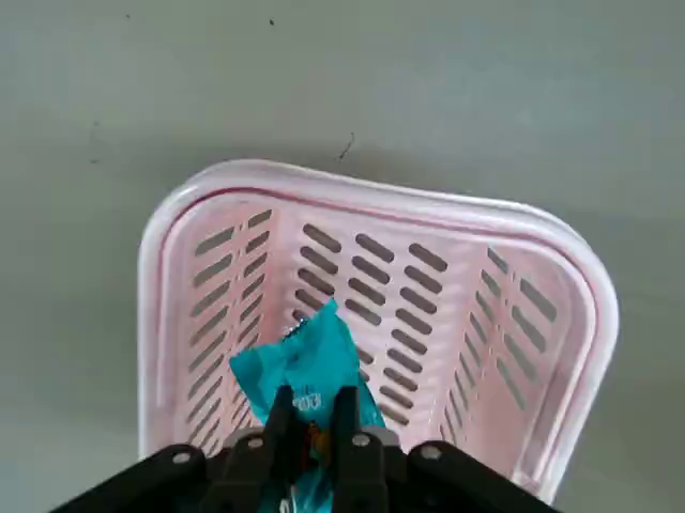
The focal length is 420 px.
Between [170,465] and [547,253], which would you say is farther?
[547,253]

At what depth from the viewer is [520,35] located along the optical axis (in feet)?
0.880

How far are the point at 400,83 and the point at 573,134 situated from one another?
123 mm

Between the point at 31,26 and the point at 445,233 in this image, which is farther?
the point at 31,26

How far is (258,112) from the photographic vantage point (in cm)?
29.9

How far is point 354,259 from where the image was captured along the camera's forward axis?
32.4 centimetres

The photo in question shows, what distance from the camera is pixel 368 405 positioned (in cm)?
14.8

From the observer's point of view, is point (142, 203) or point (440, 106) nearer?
point (440, 106)

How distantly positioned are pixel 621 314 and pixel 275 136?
0.969ft

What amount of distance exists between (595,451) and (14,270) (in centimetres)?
52.6

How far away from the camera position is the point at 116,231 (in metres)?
0.337

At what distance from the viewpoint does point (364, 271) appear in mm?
327

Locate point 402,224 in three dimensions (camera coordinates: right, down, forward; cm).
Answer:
(2.3, -1.3, 16.1)

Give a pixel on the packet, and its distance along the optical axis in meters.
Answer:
(305,364), 0.153 meters

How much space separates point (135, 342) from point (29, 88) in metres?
0.217

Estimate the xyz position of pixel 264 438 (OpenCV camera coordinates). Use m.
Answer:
(-0.022, 0.050, 0.113)

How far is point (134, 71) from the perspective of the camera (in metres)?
0.299

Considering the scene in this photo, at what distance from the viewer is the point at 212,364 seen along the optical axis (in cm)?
25.0
